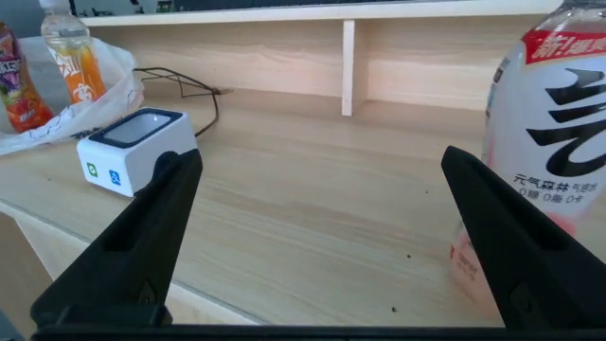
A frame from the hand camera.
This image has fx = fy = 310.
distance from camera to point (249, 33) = 69cm
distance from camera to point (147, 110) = 45cm
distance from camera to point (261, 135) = 50cm
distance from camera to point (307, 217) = 31cm
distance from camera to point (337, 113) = 56cm
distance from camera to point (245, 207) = 33cm
